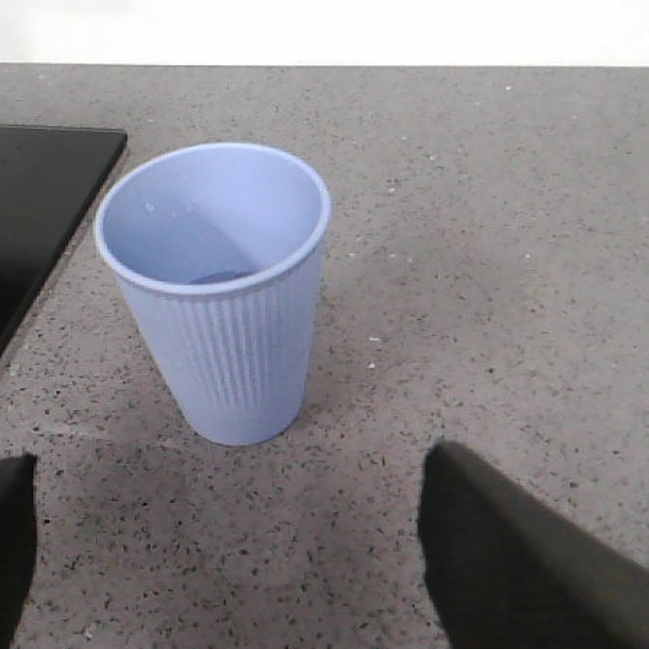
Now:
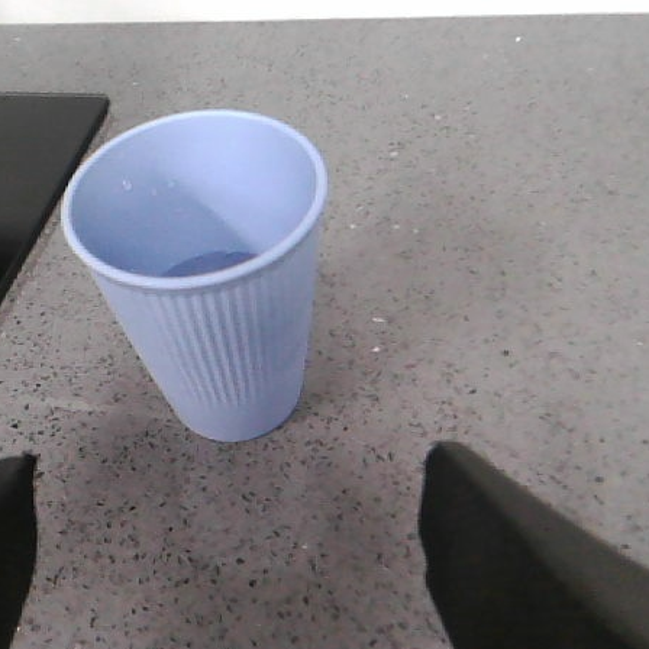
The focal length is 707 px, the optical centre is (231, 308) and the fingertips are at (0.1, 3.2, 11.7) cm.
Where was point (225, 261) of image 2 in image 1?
[237, 276]
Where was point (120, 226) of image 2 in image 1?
[144, 243]
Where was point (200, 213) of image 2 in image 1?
[214, 235]
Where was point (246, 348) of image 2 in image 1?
[255, 353]
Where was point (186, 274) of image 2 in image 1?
[204, 282]
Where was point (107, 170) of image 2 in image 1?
[134, 192]
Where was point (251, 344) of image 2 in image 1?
[259, 349]
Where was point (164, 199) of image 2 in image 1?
[183, 221]
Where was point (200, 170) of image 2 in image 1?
[216, 195]
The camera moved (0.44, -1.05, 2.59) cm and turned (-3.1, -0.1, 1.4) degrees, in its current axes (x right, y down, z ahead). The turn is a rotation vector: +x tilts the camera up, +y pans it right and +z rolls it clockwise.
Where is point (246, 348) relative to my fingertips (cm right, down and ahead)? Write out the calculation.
Match in image 1: (255, 353)
Lens distortion: small
Without the rotation = (255, 353) rotated by (3.1, 0.1, -1.4) degrees = (257, 314)
Shift in y = 314 - 348 = -34 px
Pixels from centre = 314 - 308 = 6 px
Depth = (focal length * move down - pixels from centre * move ahead) / shift = (707 * (-1.05) - 6 * 2.59) / (-34) = (-742.35 - 15.54) / (-34) = -757.89 / (-34) = 22.3 cm
Right of the camera = (x - centre x) * depth / focal length = (246 - 231) * 22.3 / 707 = 0.5 cm
Down from the camera = (y - centre y) * depth / focal length = (348 - 308) * 22.3 / 707 = 1.3 cm
Offset = (right, down, depth) - fingertips = (0.5, 1.3, 22.3) - (0.1, 3.2, 11.7) = (0.4, -1.9, 10.6) cm
Is that point where the fingertips would close? no
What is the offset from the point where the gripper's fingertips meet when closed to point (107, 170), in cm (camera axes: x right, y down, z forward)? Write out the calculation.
Match in image 1: (134, 192)
Lens distortion: small
Without the rotation = (134, 192) rotated by (3.1, 0.1, -1.4) degrees = (131, 155)
Shift in x = 131 - 107 = 24 px
Pixels from centre = 131 - 231 = -100 px
Depth = (focal length * move right - pixels from centre * move ahead) / shift = (707 * 0.44 - (-100) * 2.59) / 24 = (311.08 - (-259)) / 24 = 570.08 / 24 = 23.8 cm
Right of the camera = (x - centre x) * depth / focal length = (107 - 231) * 23.8 / 707 = -4.2 cm
Down from the camera = (y - centre y) * depth / focal length = (170 - 308) * 23.8 / 707 = -4.6 cm
Offset = (right, down, depth) - fingertips = (-4.2, -4.6, 23.8) - (0.1, 3.2, 11.7) = (-4.3, -7.8, 12.1) cm
Is that point where the fingertips would close? no
